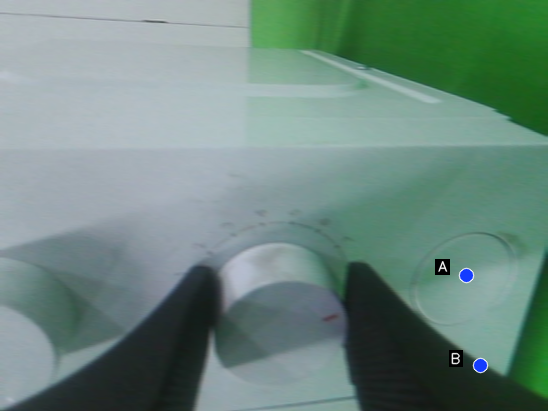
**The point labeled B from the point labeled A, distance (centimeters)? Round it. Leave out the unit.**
6

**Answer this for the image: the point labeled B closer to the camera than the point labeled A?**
Yes

